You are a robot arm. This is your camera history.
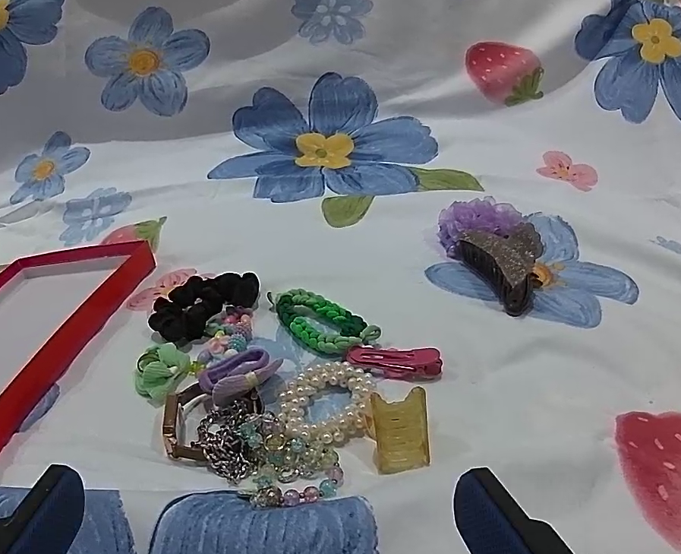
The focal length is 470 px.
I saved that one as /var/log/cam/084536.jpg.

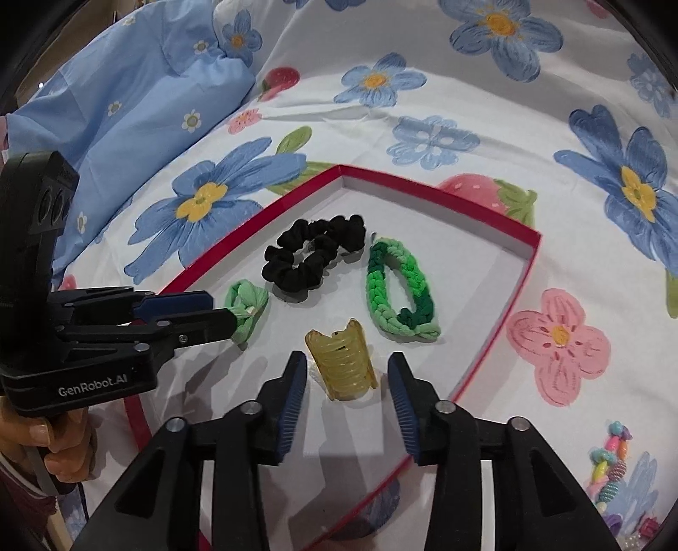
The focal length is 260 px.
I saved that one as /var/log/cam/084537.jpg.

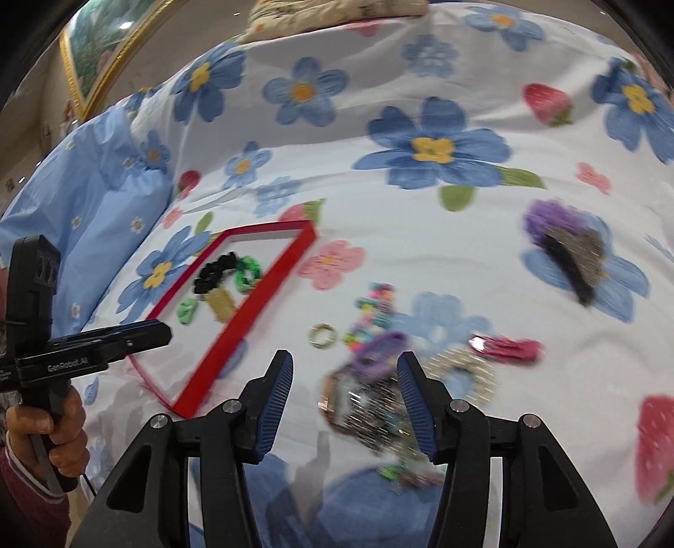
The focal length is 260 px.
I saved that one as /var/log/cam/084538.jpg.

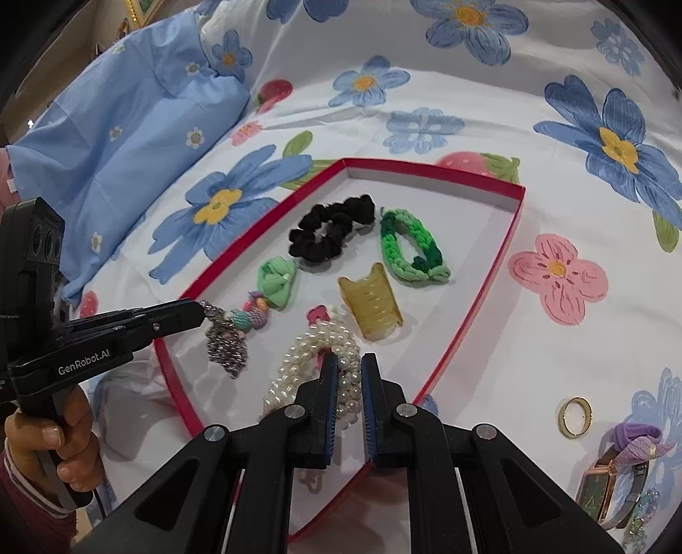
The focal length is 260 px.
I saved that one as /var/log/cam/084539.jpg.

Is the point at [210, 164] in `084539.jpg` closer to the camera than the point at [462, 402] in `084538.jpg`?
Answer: No
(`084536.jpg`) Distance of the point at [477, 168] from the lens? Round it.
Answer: 54 cm
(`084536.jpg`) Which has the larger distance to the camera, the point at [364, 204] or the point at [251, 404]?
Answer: The point at [364, 204]
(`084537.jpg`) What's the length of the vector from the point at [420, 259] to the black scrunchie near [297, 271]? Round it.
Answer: 9 cm
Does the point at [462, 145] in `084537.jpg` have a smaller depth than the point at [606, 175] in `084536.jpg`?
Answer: Yes
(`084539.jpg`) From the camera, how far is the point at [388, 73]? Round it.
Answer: 32 cm
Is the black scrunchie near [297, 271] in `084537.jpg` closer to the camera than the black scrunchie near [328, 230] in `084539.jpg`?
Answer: Yes
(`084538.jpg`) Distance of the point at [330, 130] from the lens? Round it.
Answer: 47 cm
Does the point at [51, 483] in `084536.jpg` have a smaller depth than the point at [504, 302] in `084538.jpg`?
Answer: Yes
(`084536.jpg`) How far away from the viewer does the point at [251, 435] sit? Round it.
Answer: 23 cm
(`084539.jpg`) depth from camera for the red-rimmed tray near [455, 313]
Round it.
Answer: 15 cm
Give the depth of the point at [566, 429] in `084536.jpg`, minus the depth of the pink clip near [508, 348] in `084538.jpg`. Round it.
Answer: 6 cm
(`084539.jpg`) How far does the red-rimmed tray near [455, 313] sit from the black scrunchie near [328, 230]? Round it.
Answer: 12 cm
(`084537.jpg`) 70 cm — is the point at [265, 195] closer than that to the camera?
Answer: Yes
